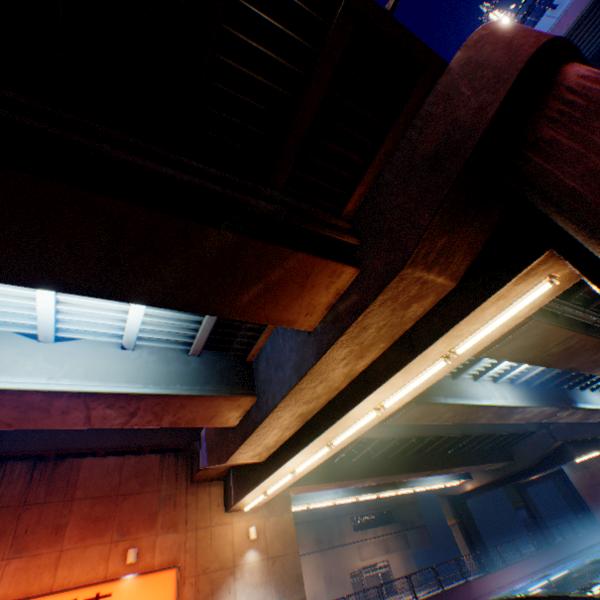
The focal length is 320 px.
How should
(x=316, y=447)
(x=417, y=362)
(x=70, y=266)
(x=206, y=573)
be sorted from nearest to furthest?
1. (x=70, y=266)
2. (x=417, y=362)
3. (x=316, y=447)
4. (x=206, y=573)

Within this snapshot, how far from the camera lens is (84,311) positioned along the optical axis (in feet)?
25.4

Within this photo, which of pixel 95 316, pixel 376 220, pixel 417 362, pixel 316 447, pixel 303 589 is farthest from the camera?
pixel 303 589

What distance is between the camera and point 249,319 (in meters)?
6.87

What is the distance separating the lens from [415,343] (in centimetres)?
660

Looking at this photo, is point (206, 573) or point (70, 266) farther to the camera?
point (206, 573)

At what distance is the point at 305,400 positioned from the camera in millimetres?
8503

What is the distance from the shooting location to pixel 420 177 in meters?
5.31

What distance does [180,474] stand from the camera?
1416cm

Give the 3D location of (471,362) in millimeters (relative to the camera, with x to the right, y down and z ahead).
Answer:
(7985, 2898, 14568)

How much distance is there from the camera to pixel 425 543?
4425 centimetres

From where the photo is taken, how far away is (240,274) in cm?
585

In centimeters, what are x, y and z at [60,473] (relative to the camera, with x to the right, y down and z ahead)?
(-914, 662, 1235)

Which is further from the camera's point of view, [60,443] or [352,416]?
[60,443]

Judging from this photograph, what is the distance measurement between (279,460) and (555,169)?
10493mm

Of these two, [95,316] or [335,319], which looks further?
[95,316]

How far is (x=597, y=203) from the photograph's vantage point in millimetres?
3565

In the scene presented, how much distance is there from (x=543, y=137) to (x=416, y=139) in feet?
6.43

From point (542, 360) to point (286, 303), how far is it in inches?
456

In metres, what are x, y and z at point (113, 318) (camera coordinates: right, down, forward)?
(-4.79, 0.48, 8.28)

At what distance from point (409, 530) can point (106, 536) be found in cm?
4623

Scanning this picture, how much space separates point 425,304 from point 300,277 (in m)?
2.58

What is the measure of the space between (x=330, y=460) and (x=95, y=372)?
18.2 meters
